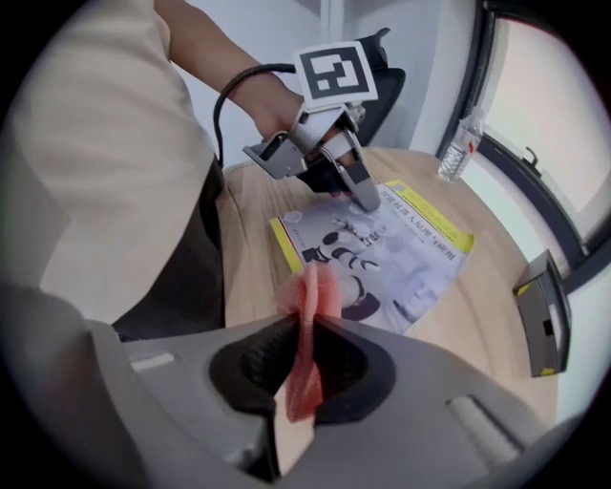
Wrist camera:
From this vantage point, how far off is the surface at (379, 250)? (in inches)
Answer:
6.2 in.
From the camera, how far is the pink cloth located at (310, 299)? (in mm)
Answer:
108 mm.
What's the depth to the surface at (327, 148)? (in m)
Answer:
0.137 m.
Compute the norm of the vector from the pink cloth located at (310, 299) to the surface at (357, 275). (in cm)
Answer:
6.1 cm.
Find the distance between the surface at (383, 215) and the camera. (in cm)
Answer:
19.2 cm.
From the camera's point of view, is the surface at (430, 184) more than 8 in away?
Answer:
Yes.
